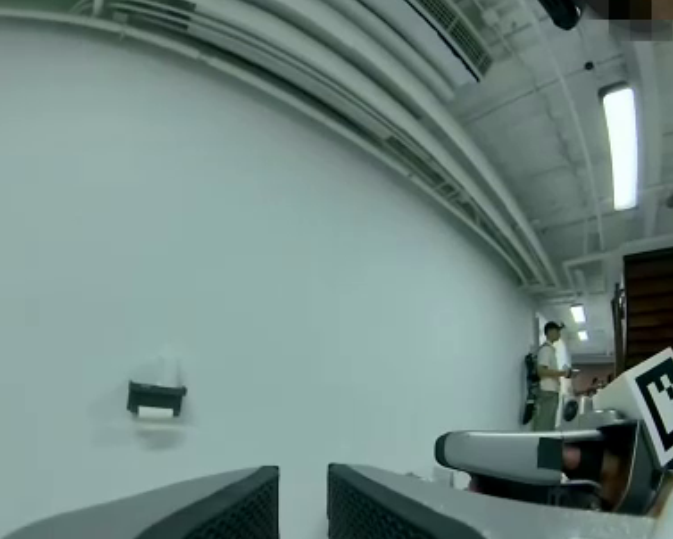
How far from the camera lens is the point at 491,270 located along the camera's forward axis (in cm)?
301.7

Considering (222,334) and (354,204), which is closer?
(222,334)

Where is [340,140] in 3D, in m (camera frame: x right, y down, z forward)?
(0.032, -0.870, 1.786)

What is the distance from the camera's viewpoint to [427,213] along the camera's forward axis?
88.92 inches

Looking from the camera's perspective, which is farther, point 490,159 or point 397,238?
point 490,159

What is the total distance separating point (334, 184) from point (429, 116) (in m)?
0.795

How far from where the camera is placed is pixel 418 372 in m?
1.639

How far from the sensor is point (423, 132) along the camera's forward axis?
5.554ft

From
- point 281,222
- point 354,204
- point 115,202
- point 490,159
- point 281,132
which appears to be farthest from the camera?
point 490,159

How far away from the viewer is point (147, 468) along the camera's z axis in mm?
615

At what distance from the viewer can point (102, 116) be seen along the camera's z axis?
34.14 inches

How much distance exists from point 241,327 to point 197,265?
0.302 m

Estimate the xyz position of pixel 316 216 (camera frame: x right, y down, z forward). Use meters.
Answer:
(-0.101, -0.280, 1.437)

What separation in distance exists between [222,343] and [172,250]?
0.404 metres

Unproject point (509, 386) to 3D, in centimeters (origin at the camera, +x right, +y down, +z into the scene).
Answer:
(208.9, 128.9, 272.6)

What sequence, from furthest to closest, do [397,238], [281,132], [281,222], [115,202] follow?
1. [397,238]
2. [281,132]
3. [281,222]
4. [115,202]

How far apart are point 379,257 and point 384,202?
451 mm

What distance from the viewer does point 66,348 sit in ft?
1.946

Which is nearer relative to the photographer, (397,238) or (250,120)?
(250,120)

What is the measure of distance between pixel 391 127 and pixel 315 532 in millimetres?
2419

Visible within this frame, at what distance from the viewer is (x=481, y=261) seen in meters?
2.838

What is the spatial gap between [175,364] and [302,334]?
0.556 meters

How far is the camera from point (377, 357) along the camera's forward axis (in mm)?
1429
